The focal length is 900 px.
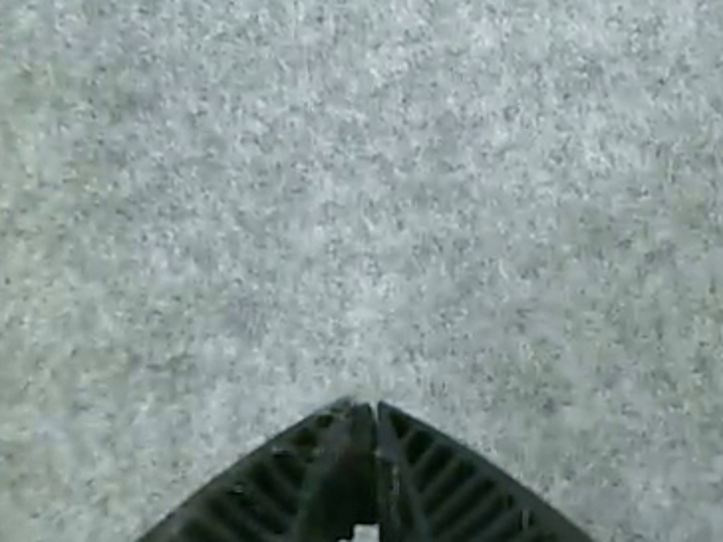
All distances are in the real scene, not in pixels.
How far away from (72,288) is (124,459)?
0.107 feet

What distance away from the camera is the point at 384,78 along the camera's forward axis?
7.14 inches

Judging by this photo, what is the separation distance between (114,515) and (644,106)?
12.9 cm

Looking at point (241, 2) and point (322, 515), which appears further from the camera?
point (241, 2)

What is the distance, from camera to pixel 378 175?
0.177 meters

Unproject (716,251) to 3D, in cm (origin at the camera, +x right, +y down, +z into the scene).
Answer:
(7.0, -0.4, 17.4)

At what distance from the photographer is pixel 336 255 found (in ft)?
0.568

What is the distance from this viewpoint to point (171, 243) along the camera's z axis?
0.173 meters

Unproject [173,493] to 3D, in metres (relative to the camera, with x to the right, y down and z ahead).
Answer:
(-0.033, 0.040, 0.164)

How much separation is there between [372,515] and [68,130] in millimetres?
97

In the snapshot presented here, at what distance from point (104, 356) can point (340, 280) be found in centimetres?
4.5

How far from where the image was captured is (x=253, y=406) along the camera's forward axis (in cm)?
16.7

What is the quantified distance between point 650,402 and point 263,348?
0.242 feet

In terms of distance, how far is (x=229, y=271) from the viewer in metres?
0.172

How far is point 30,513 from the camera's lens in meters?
0.164

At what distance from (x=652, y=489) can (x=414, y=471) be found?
0.069 m

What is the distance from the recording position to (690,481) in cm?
16.4

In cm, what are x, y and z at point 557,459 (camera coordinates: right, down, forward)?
(3.6, 3.5, 16.5)

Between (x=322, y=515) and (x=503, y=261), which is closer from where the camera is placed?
(x=322, y=515)

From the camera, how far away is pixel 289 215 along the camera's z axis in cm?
17.5

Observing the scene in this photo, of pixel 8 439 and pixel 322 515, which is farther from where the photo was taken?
pixel 8 439
